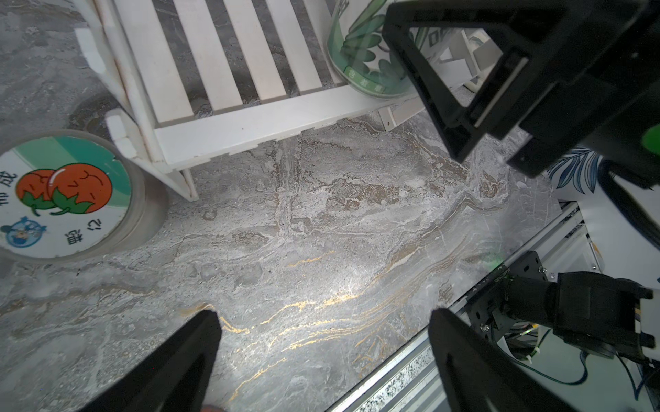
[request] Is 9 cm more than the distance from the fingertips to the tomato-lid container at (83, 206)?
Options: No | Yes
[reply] No
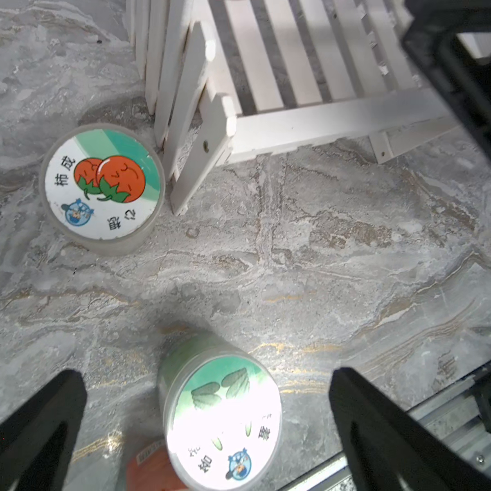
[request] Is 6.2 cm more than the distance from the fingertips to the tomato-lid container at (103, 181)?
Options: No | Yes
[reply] No
